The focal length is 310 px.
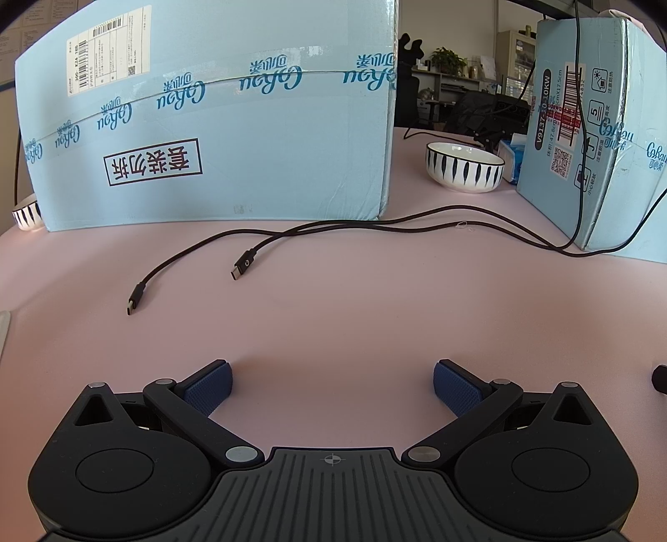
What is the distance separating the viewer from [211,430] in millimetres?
68

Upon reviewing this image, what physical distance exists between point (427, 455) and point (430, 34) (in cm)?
396.2

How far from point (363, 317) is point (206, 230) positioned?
18.0 cm

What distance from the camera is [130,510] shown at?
0.04m

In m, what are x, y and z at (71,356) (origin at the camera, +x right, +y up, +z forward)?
(-0.171, -0.044, 0.146)

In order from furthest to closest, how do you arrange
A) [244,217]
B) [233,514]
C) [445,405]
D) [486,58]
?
[486,58], [244,217], [445,405], [233,514]

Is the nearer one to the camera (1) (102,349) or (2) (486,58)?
(1) (102,349)

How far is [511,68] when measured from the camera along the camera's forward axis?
2369mm

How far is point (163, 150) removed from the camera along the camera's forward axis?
24.5 cm

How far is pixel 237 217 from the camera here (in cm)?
28.7

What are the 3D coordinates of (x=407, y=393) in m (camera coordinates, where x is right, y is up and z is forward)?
(0.035, -0.050, 0.141)

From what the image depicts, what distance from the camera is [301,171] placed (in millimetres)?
255

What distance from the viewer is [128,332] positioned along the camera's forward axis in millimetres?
167

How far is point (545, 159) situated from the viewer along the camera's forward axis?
306 millimetres

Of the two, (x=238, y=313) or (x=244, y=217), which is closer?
(x=238, y=313)

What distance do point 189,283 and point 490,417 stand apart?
0.670 feet

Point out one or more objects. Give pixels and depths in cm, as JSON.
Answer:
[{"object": "striped bowl", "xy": [465, 167], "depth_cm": 33.3}]

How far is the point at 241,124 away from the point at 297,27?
97 mm
